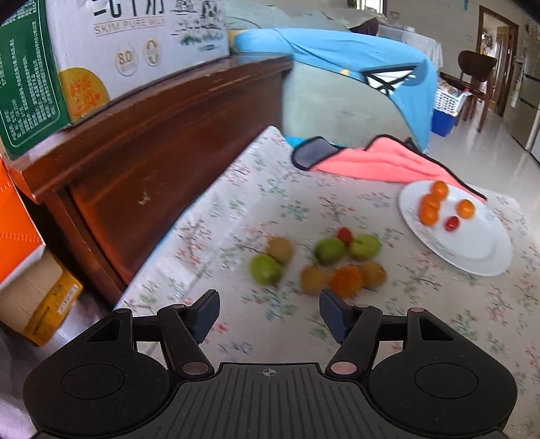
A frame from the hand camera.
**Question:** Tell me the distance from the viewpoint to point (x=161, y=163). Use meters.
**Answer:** 0.244

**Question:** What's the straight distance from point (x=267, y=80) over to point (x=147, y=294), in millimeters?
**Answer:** 388

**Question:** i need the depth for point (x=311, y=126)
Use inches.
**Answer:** 20.6

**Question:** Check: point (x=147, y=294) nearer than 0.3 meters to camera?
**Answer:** yep

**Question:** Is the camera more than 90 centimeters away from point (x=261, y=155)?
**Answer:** nope

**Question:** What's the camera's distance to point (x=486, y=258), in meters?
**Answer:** 0.253

